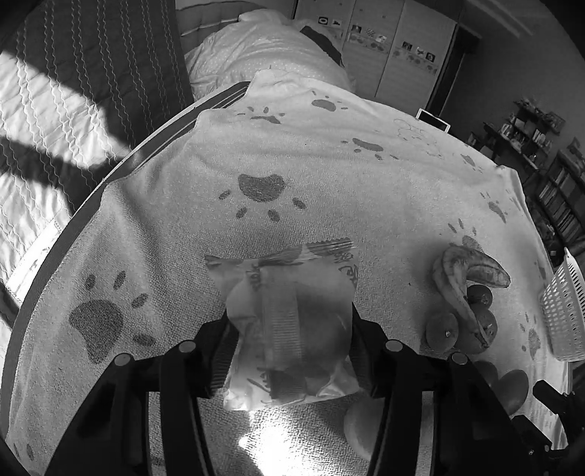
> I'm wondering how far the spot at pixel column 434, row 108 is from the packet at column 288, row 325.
around 578.3 cm
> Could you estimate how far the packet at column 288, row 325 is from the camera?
around 8.2 cm
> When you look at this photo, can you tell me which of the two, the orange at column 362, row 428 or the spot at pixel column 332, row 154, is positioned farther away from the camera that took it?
the spot at pixel column 332, row 154
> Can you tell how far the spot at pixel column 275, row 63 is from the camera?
around 75.3 cm
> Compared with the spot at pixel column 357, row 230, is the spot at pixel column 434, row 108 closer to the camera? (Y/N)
N
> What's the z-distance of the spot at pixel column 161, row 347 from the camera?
around 10.3 cm
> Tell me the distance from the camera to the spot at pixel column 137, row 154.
around 21.5 cm
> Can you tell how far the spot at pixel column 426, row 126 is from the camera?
around 39.2 cm
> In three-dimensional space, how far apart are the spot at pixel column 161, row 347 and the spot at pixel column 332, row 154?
around 23.2 cm
